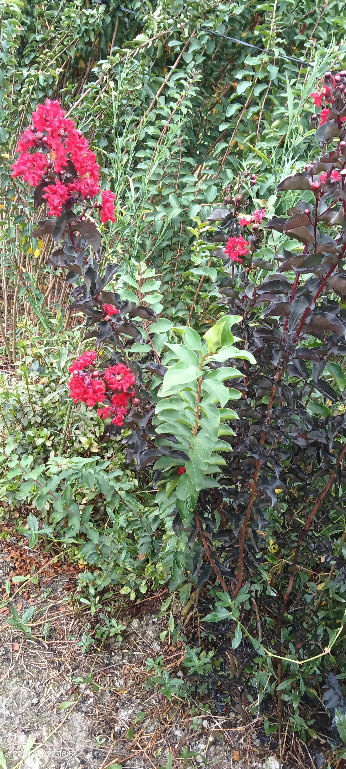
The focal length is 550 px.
| sensor-to-point at (x=80, y=467) distance | 0.907 m |
| the red crape myrtle flower cluster at (x=59, y=160) camera distance | 0.702 m |
| the point at (x=242, y=567) depth value | 0.909 m |
| the point at (x=124, y=408) z-depth | 0.832 m |
| distance camera to the point at (x=73, y=240) | 0.769 m |
